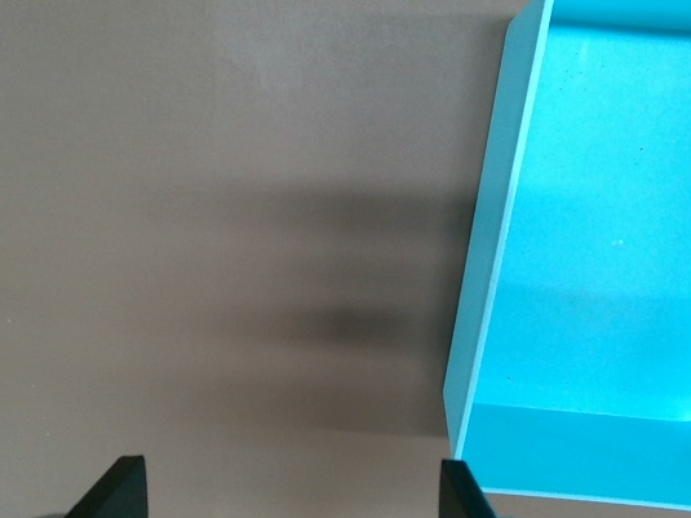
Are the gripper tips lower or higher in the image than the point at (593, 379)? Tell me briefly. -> In the image, the gripper tips appear lower than the point at (593, 379).
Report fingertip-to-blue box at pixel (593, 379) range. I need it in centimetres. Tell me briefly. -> About 34.7 centimeters.
